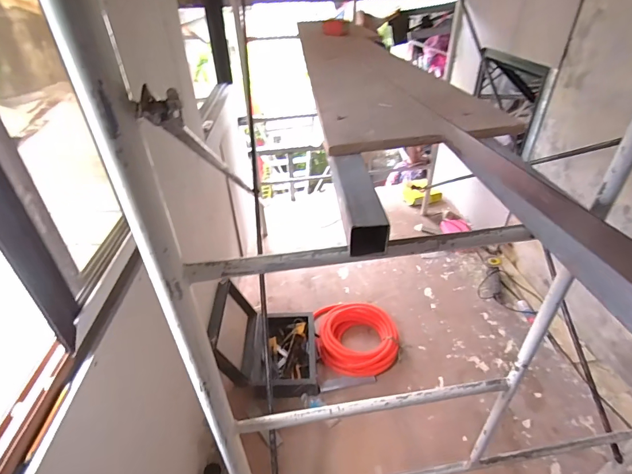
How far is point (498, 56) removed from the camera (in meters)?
2.468

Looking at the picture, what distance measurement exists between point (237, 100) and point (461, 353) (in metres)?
2.049

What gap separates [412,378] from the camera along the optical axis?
1789 mm

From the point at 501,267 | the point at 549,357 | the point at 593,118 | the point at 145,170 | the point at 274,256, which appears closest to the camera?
the point at 145,170

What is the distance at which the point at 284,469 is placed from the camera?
4.820 feet

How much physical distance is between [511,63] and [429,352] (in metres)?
1.873

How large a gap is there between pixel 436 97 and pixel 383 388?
1.411 metres

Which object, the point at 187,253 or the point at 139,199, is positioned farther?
the point at 187,253

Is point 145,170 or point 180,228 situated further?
point 180,228

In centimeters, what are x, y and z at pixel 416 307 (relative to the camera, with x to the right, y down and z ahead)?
(60.9, 42.5, 224.5)

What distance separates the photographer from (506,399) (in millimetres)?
843

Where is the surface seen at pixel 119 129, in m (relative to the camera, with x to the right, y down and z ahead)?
(-0.186, -0.101, 0.351)

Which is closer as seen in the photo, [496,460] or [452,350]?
[496,460]

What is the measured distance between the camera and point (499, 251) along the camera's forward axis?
2.567 meters

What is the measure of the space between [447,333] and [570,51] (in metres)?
1.531

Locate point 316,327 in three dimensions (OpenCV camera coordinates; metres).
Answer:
(0.001, 0.471, 1.922)

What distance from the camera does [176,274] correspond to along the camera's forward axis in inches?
18.59

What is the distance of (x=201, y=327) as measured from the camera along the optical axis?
0.566 meters

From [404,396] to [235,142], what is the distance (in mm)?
2152

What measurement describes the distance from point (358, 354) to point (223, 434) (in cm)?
120.5

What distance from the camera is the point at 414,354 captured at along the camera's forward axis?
183.0 cm

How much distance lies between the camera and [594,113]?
1668mm

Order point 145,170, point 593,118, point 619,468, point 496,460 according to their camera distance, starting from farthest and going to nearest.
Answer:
point 593,118 > point 619,468 > point 496,460 > point 145,170
